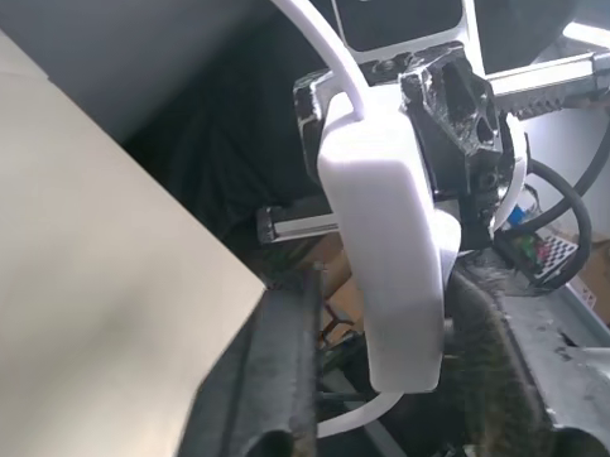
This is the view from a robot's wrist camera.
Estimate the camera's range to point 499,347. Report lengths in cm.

6.8

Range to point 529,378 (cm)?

6.0

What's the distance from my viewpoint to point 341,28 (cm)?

16.0

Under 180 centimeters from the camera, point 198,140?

yes

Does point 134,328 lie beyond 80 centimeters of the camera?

no

